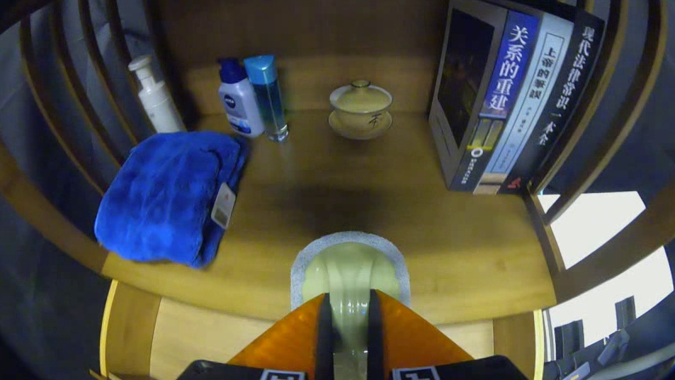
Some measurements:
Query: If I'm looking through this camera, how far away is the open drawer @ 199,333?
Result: 33.4 cm
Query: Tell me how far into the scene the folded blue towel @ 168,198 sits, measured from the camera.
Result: 27.0 cm
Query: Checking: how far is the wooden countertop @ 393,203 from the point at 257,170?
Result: 19.4 cm
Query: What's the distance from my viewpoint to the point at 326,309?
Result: 12.1 cm
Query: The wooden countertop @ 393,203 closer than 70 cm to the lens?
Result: Yes
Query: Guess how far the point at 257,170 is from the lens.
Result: 38.1 cm
